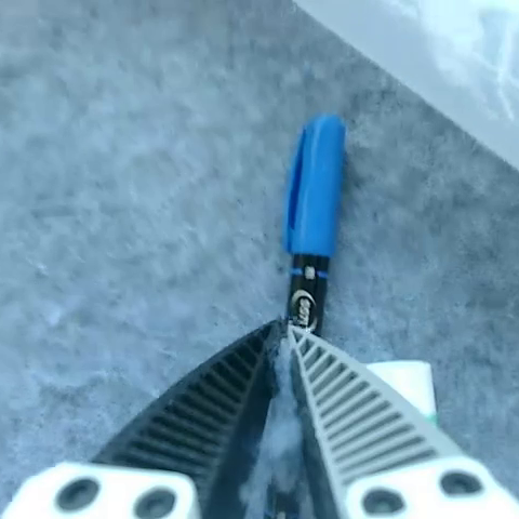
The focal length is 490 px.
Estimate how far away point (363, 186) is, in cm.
14.8
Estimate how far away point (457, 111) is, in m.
0.145
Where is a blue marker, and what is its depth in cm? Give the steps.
Location: (317, 162)
Edges: (284, 220), (336, 225)
Apparent size = sqrt((336 - 284)^2 + (225 - 220)^2) = 52 px
Actual size: about 1.5 cm
Distance from the camera = focal length * actual size / apparent size = 490 * 1.5 / 52 = 14.1 cm
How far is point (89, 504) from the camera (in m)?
0.074
